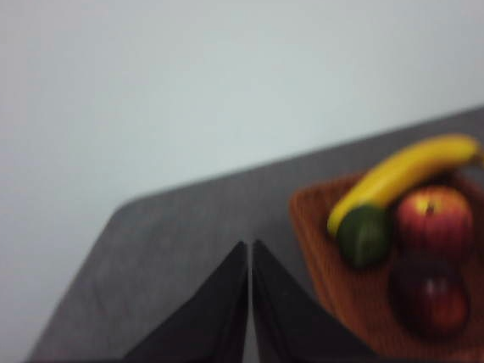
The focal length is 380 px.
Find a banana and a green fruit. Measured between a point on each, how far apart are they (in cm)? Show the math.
Banana: at (429, 157), depth ≈ 43.0 cm
Green fruit: at (364, 236), depth ≈ 38.7 cm
Offset in the image plane ≈ 11.6 cm
Depth offset = 43.0 − 38.7 = 4.3 cm
Straight-line distance = √(offset in the image plane² + depth offset²) = √(11.6² + 4.3²) = 12.4 cm
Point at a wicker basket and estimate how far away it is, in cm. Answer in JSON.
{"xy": [354, 295], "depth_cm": 37.7}
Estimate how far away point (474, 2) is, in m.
0.707
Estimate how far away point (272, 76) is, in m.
0.714
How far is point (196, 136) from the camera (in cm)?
74.1
